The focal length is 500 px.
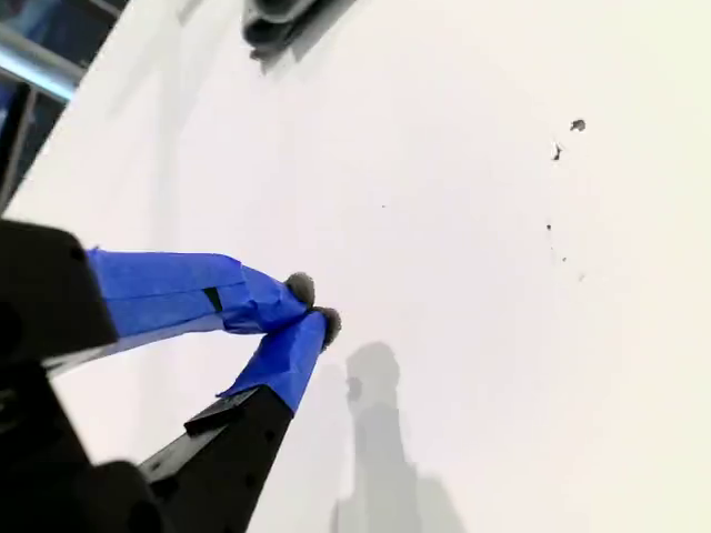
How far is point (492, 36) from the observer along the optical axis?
0.14 meters

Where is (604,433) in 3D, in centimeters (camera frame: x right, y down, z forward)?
(4.4, 3.0, 9.0)

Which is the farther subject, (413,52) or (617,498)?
(413,52)

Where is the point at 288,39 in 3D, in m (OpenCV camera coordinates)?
(-0.032, -0.101, 0.225)

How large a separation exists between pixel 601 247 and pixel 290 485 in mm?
102

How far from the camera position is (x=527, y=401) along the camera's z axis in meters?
0.10

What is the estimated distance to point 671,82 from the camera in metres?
0.10

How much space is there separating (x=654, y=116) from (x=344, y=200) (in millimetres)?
88

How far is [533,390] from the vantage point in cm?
10.1

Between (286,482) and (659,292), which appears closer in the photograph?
(659,292)

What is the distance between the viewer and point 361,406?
130 mm

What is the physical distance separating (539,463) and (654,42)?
0.09 metres

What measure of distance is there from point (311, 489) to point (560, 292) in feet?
0.27

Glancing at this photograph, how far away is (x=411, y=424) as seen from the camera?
118mm

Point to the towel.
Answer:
(283, 17)

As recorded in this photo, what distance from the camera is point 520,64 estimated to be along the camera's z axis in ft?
0.42

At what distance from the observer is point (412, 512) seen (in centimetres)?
11.1

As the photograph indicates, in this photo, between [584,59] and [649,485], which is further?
[584,59]
